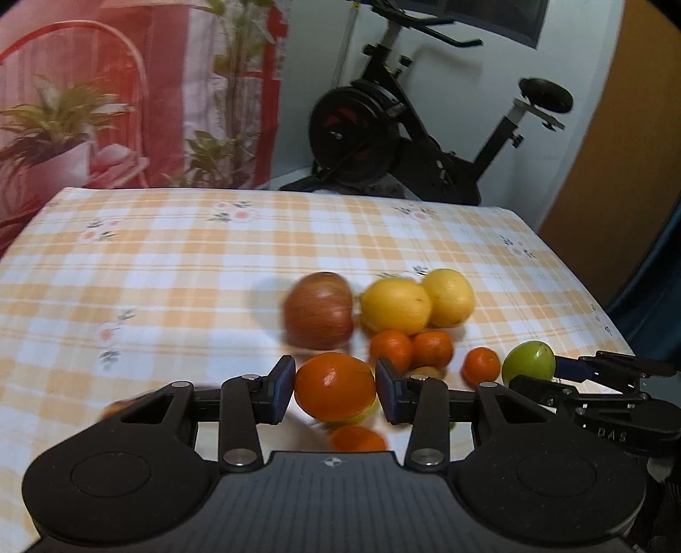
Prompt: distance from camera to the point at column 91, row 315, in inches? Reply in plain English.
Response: The point at column 91, row 315 appears at a camera distance of 9.6 inches.

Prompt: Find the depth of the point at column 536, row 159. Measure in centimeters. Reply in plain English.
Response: In this image, the depth of the point at column 536, row 159 is roughly 107.4 centimeters.

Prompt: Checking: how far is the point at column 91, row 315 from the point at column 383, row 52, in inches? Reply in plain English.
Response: distance from the point at column 91, row 315 to the point at column 383, row 52 is roughly 51.4 inches

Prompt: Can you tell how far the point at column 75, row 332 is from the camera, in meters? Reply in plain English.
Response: The depth of the point at column 75, row 332 is 0.225 meters.

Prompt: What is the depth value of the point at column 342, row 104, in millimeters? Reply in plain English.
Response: The distance between the lens and the point at column 342, row 104 is 1219 millimeters.

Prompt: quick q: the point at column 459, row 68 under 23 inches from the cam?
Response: no

